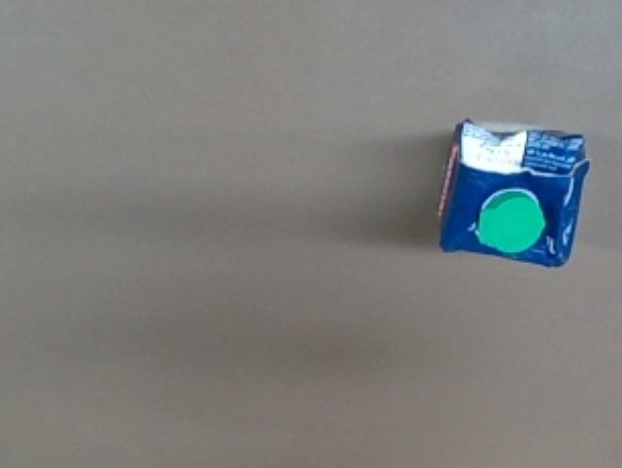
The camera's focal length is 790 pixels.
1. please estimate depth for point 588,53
56.1 centimeters
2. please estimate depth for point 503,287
60.2 centimeters
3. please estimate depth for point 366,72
59.5 centimeters
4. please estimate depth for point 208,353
65.7 centimeters
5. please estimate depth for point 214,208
63.5 centimeters
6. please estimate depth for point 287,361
64.6 centimeters
